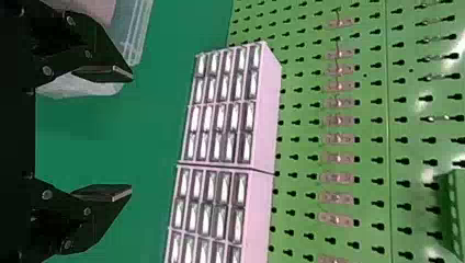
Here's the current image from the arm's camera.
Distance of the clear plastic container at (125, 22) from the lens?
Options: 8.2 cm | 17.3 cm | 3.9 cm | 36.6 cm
36.6 cm

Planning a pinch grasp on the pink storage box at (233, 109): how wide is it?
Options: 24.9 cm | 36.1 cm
24.9 cm

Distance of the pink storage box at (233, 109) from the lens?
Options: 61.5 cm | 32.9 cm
61.5 cm

